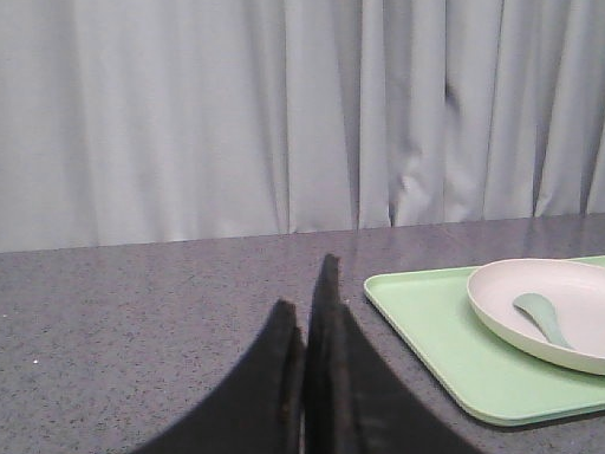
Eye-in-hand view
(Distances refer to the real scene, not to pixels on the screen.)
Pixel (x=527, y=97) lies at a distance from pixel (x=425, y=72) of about 19 centimetres.
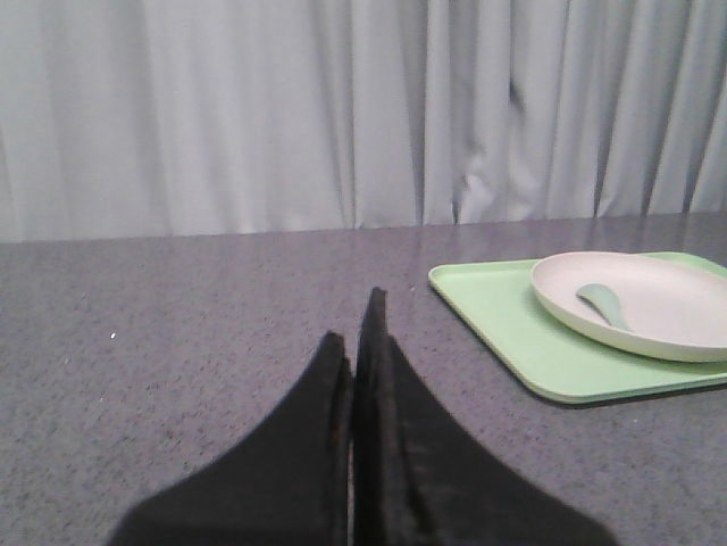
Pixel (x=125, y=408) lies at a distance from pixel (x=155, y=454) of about 6 centimetres.
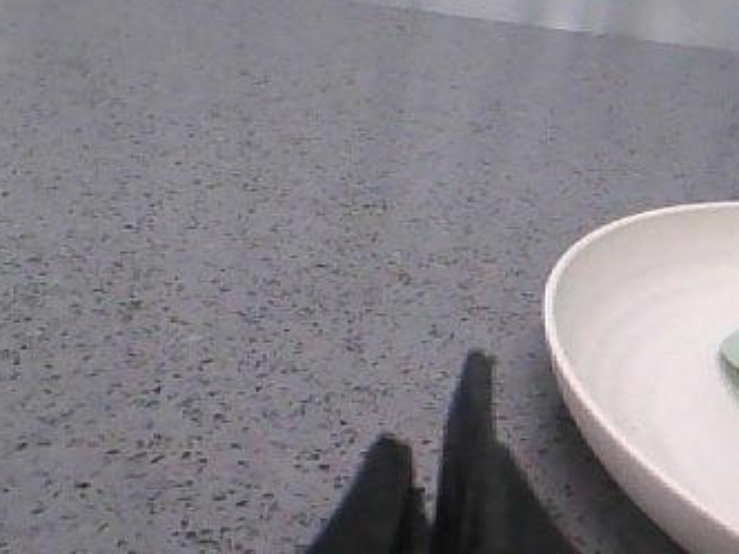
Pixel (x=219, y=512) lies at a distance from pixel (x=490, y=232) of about 19 centimetres.
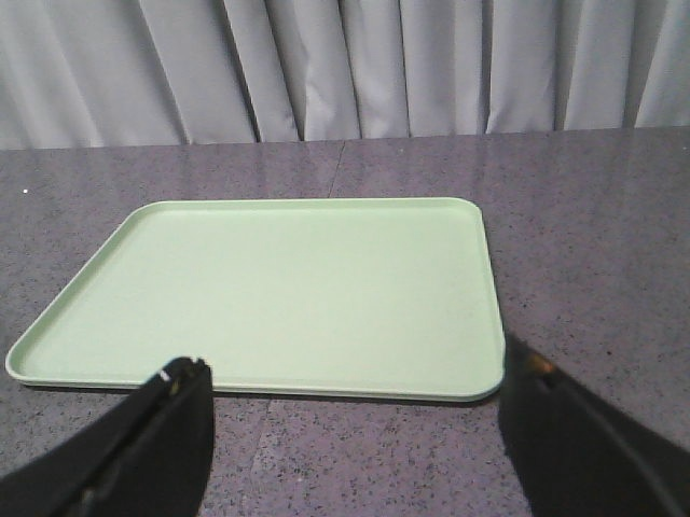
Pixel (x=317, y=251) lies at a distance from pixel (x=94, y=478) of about 44 centimetres.
